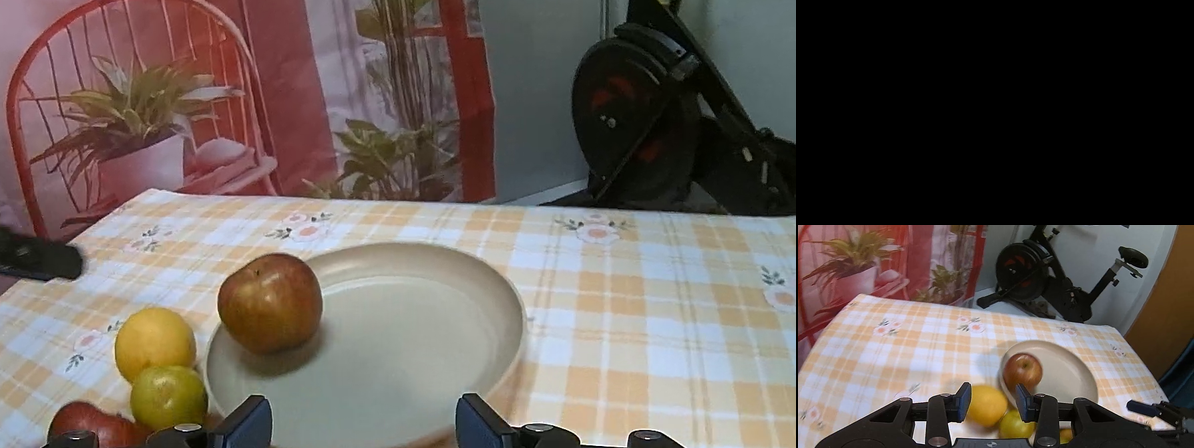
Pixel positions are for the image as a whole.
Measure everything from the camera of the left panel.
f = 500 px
Of the red apple at <270, 301> and the exercise bike at <720, 121>, nearest the camera position is the red apple.
Between the green citrus at <168, 397> and the beige plate at <419, 342>, the object deeper in the scene is the beige plate.
The breadth of the red apple at <270, 301> is about 6.5 centimetres.
